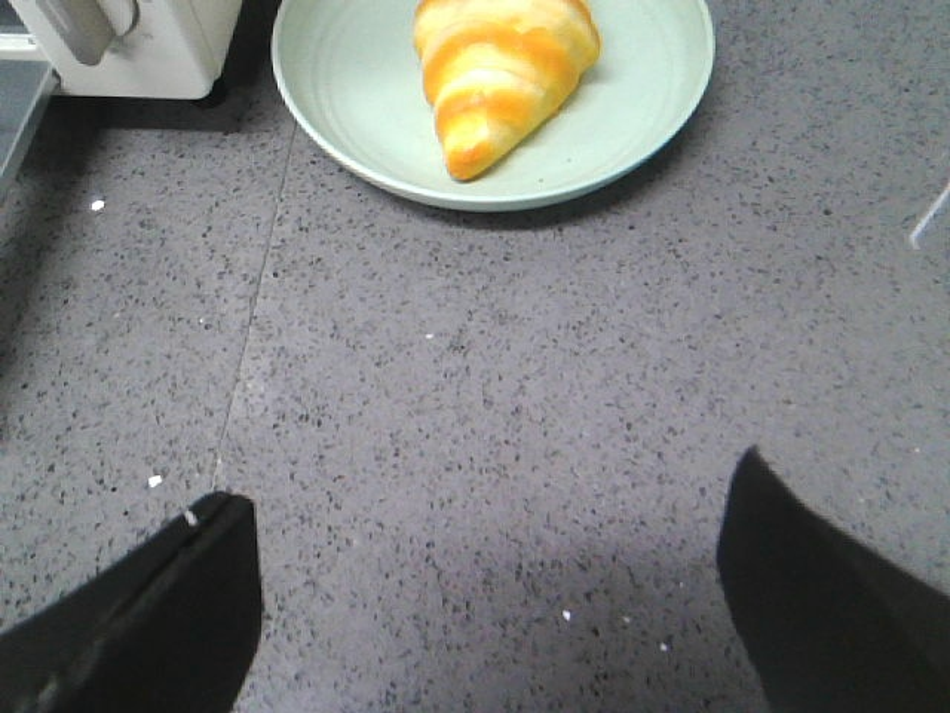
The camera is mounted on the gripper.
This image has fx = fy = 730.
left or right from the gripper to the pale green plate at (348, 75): left
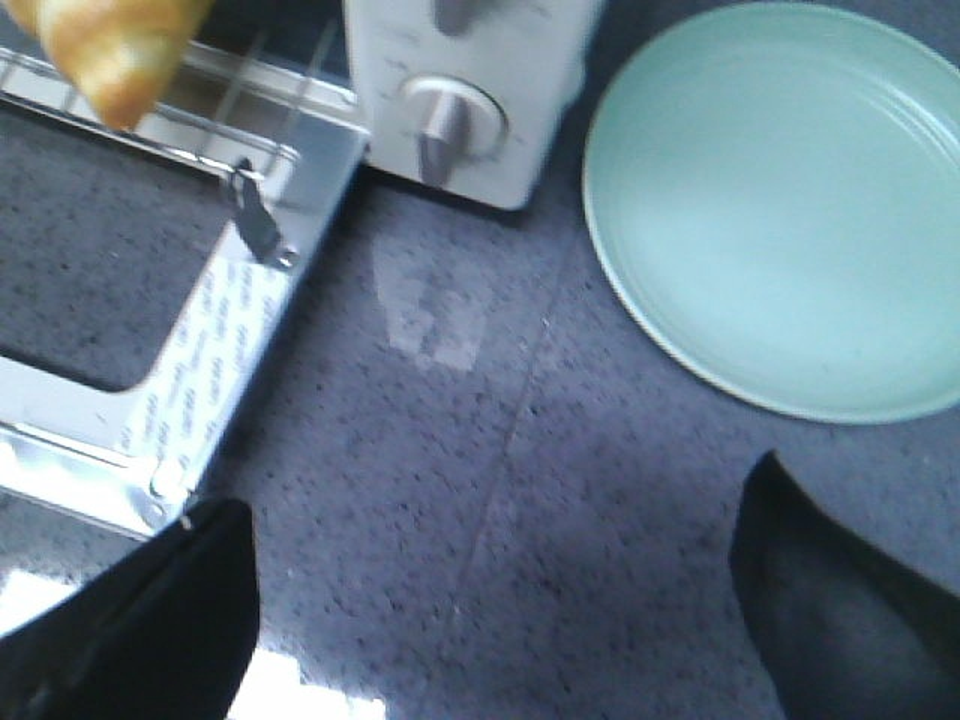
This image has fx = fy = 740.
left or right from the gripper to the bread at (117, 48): left
